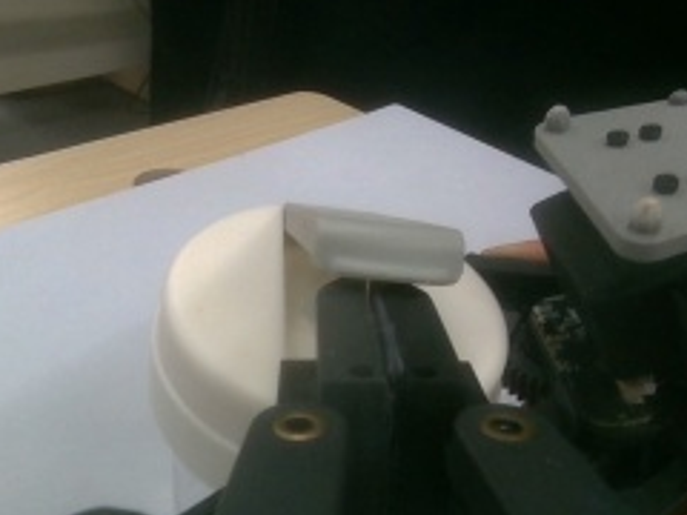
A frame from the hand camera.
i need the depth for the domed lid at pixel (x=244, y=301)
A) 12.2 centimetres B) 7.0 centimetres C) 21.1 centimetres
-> A) 12.2 centimetres
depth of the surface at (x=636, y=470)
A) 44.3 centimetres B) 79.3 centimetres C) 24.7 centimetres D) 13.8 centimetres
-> D) 13.8 centimetres
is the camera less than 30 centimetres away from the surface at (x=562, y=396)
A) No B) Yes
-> B) Yes
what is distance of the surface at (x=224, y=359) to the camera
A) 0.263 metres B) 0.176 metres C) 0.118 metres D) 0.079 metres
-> C) 0.118 metres
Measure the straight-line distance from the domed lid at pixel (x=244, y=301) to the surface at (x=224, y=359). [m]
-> 0.012 metres
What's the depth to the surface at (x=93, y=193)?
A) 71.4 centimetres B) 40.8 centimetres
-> B) 40.8 centimetres
